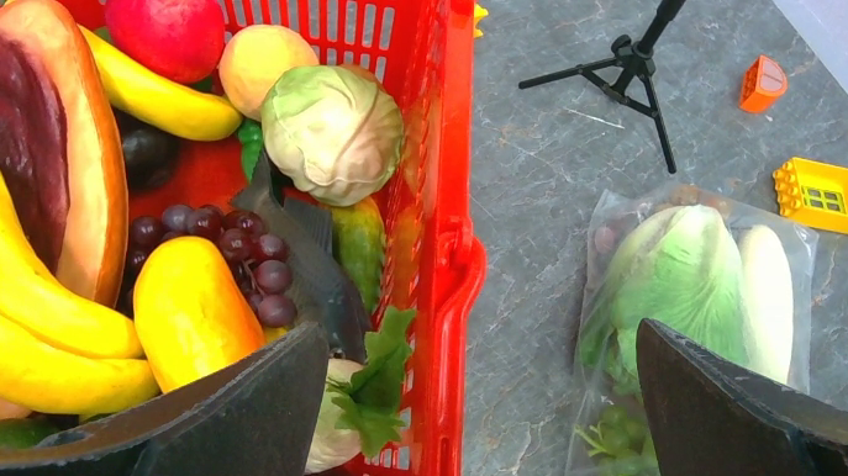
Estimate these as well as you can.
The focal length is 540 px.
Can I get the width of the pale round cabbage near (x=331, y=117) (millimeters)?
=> Probably around 94 mm.
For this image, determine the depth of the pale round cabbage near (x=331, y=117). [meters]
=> Looks like 0.335 m.
